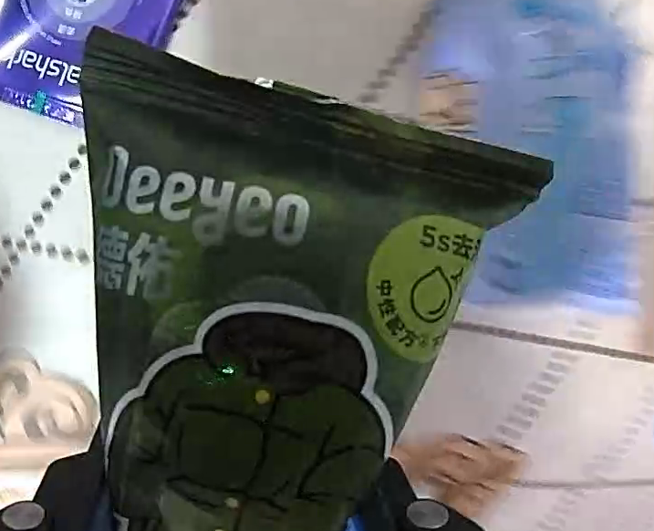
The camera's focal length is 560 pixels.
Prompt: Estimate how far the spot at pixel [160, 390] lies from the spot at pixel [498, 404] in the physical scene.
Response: 14.6 cm

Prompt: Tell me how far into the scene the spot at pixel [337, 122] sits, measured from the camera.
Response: 7.3 cm

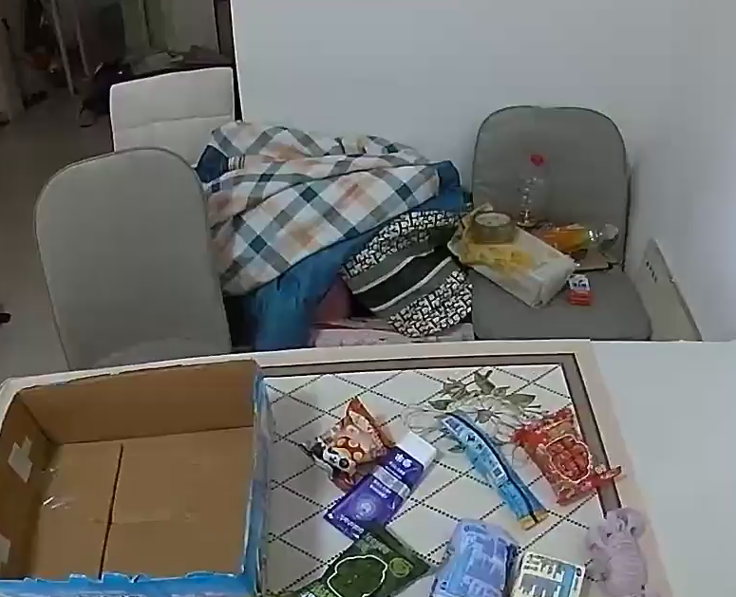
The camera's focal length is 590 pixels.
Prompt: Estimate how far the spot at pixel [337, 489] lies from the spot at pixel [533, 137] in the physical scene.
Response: 102.0 cm

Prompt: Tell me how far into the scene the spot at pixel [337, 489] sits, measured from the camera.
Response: 63.5 cm

